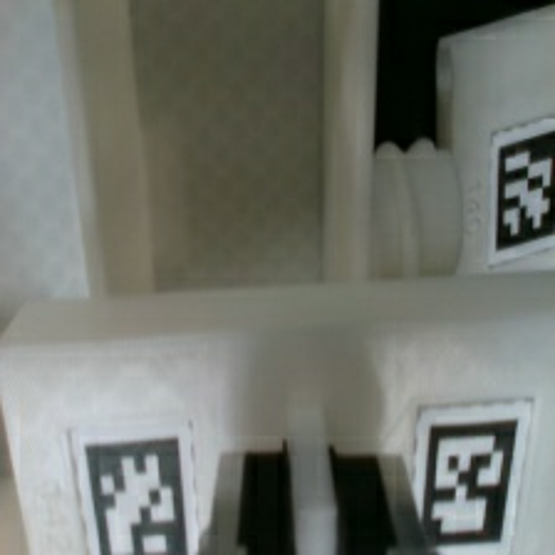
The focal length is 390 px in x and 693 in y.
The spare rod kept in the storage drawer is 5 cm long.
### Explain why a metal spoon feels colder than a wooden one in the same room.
Metal conducts heat away from your hand faster than wood does.

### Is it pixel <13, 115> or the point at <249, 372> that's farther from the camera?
Pixel <13, 115>

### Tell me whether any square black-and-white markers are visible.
Yes, they are.

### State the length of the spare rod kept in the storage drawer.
5 cm

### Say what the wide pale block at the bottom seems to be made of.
Plastic, it seems

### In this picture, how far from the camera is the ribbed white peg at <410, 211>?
9.6 centimeters

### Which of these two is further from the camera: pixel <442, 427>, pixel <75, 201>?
Pixel <75, 201>

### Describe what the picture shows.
A close-up of pale parts with black-and-white square tags on them, including a wide block at the bottom by the gripper and a piece with a ribbed round end at the upper right.

